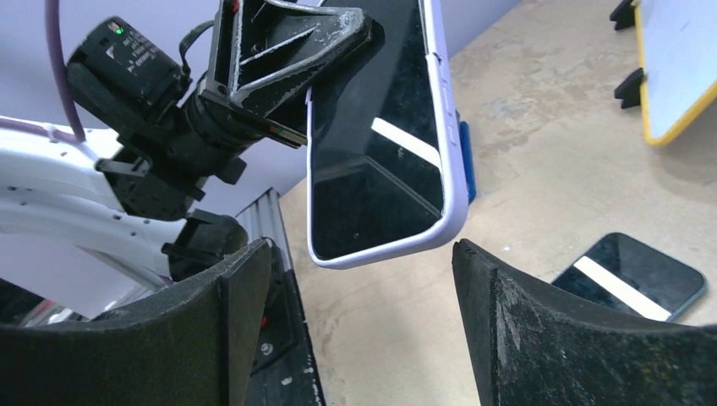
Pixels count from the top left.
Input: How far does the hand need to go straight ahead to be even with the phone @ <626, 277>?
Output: About 4.4 centimetres along the axis.
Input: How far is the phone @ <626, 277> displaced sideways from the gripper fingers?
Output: Close to 18.9 centimetres right.
